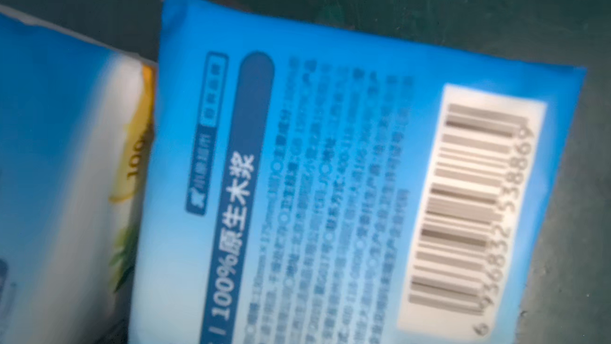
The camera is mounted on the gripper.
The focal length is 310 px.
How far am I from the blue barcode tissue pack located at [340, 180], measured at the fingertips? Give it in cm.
5 cm.
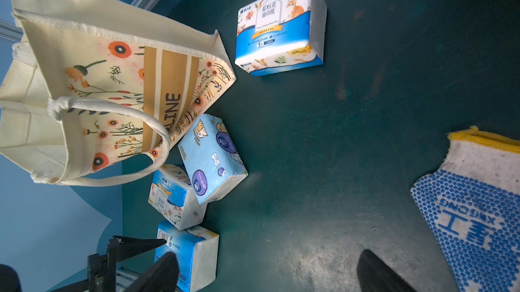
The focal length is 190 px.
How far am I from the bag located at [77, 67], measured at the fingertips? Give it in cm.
34 cm.
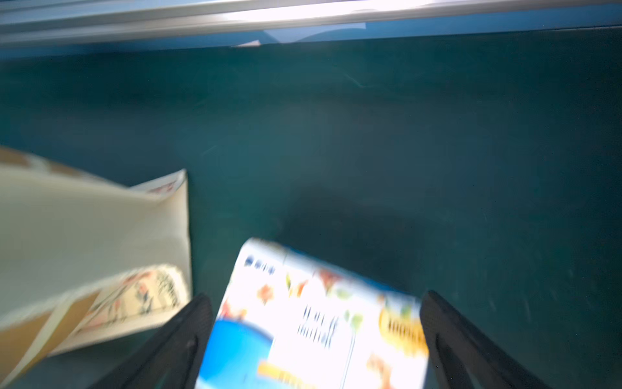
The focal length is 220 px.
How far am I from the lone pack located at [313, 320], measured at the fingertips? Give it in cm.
5 cm.
